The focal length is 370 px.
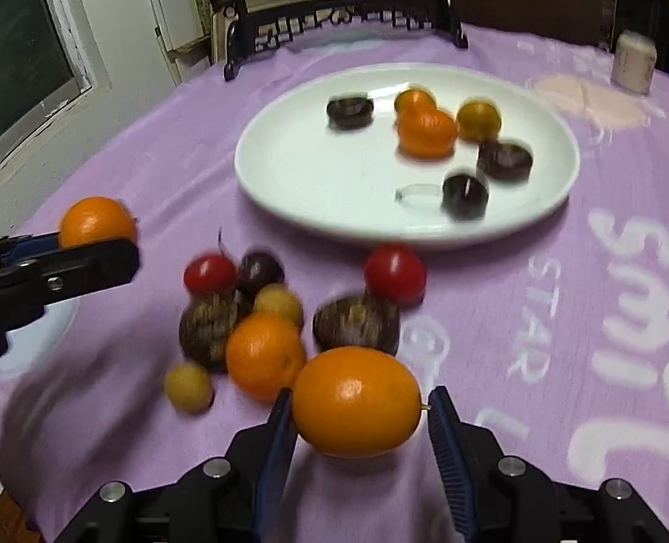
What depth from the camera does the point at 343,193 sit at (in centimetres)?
25.1

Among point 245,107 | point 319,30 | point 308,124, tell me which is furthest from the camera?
point 319,30

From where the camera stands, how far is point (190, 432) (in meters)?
0.16

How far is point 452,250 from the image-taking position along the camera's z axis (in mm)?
211

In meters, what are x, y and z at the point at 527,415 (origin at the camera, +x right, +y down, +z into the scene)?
(0.086, 0.063, 0.140)

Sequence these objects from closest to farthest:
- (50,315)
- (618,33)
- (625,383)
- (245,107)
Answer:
(625,383) < (50,315) < (245,107) < (618,33)

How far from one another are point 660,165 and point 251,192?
14.13 inches

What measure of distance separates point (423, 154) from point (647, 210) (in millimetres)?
183

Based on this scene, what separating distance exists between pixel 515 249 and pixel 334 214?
116mm

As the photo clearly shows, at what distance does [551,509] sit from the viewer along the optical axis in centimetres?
5.2

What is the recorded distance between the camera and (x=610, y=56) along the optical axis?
459 millimetres

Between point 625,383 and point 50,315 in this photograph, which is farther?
point 50,315

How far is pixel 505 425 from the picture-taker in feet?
0.46

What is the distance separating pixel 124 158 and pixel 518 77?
50.1 centimetres

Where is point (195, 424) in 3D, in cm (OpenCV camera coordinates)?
(-7.0, 7.4, 16.3)

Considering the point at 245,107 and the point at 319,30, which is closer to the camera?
the point at 245,107

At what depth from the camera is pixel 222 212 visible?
0.27 meters

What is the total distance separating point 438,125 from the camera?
24.3cm

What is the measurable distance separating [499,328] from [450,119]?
15.9cm

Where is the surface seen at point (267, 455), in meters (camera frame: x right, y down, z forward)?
(-0.017, 0.043, 0.080)

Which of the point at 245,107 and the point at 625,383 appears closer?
the point at 625,383

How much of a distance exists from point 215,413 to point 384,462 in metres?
0.08

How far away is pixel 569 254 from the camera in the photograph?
0.19 m
